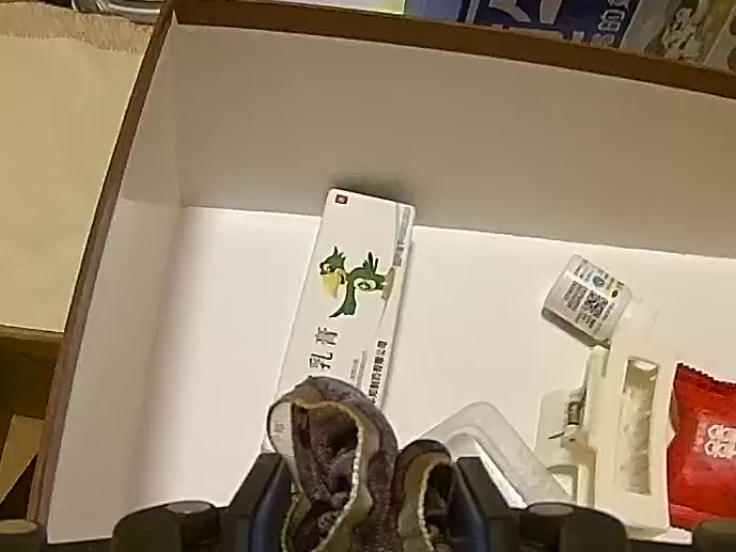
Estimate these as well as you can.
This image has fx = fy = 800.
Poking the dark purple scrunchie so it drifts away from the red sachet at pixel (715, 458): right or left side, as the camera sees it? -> right
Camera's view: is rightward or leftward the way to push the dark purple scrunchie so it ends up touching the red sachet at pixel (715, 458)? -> rightward
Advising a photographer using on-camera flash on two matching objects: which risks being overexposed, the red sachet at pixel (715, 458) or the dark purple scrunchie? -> the dark purple scrunchie
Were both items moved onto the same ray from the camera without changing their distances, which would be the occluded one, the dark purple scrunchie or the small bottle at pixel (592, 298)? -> the small bottle
